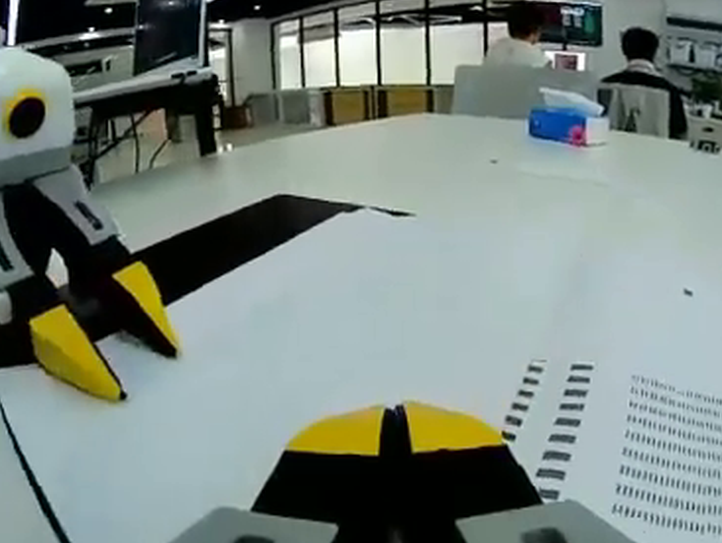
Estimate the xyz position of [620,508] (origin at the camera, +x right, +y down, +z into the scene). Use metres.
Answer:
(0.069, 0.069, 0.085)

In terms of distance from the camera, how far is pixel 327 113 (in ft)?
18.159

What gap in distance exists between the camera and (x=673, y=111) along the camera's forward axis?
1511 millimetres

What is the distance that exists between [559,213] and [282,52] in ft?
19.345

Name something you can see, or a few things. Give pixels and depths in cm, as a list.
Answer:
- printed page (707,451): 9.0 cm

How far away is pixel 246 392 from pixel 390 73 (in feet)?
19.199

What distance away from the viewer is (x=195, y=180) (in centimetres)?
53.3

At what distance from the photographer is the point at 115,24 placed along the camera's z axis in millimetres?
4646

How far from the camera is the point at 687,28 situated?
2.886 meters

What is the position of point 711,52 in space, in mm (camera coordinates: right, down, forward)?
(3800, -2298, 2808)

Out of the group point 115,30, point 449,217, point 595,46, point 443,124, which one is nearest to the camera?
point 449,217

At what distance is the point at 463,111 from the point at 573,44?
2.165 m

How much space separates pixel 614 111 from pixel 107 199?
2.070 meters

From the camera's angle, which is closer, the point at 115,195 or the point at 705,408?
the point at 705,408

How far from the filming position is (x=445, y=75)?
202.65 inches

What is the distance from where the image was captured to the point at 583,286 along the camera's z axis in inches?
7.88

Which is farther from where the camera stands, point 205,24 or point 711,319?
point 205,24

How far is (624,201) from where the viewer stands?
0.343 m
